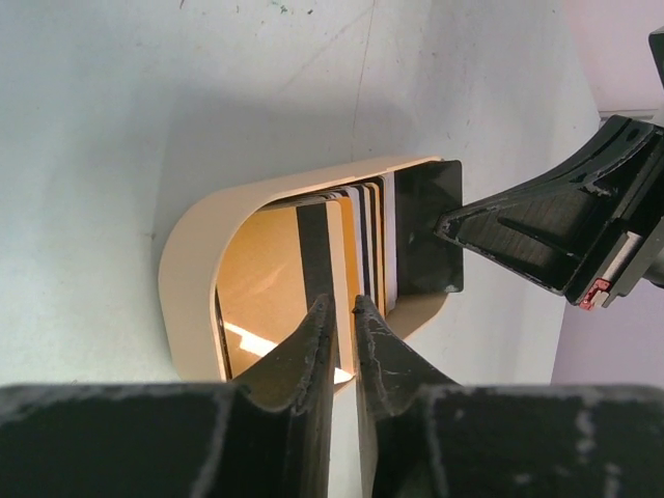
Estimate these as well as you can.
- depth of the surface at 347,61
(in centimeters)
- Approximately 24.9cm
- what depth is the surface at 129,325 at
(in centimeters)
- Approximately 17.6cm
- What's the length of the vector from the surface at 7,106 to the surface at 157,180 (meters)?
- Approximately 0.051m
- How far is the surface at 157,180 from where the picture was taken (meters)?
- Approximately 0.176m
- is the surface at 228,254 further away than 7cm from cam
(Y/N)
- Y
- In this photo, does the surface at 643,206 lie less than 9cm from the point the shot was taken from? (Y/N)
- N
